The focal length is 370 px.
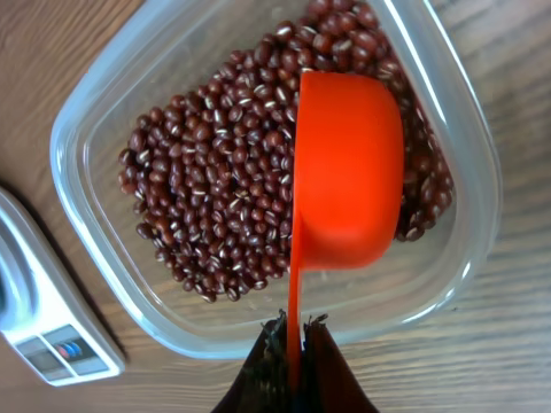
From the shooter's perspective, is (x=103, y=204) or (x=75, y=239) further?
(x=75, y=239)

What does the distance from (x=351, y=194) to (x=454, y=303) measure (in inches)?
4.29

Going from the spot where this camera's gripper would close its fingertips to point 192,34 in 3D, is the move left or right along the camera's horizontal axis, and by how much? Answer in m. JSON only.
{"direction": "left", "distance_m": 0.036}

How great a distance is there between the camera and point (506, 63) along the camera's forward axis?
0.128 meters

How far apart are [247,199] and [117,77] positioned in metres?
0.068

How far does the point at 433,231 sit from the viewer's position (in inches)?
6.45

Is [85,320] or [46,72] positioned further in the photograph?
[85,320]

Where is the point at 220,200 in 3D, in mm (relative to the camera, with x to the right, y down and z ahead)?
(-23, -3, 166)

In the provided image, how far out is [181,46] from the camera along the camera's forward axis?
0.130 meters

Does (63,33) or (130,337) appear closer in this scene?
(63,33)

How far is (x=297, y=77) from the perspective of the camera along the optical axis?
13.7cm

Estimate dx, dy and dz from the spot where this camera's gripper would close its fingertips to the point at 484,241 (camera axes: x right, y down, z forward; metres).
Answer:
(0.045, -0.026, -0.005)

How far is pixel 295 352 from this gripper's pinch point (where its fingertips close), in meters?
0.021

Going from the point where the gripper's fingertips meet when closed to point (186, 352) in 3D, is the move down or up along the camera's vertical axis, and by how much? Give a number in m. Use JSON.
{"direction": "down", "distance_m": 0.027}

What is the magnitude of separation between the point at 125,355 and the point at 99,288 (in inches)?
2.70

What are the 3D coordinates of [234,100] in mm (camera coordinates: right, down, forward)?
(-16, -43, 152)

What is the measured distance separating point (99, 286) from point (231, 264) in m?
0.206

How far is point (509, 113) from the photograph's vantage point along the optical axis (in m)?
0.133

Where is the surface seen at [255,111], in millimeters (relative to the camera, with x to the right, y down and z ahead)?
(-8, -38, 151)

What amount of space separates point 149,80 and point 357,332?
0.365 ft

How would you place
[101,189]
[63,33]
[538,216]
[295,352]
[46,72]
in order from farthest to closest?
[46,72] > [63,33] > [101,189] > [538,216] > [295,352]

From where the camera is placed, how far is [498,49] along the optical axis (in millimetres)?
128

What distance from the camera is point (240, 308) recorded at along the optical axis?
17.3 centimetres

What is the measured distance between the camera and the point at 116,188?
174 millimetres

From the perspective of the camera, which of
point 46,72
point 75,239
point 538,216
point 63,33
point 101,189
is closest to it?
point 538,216

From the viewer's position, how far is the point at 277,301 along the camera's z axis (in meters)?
0.174

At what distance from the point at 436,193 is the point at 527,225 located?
0.179 feet
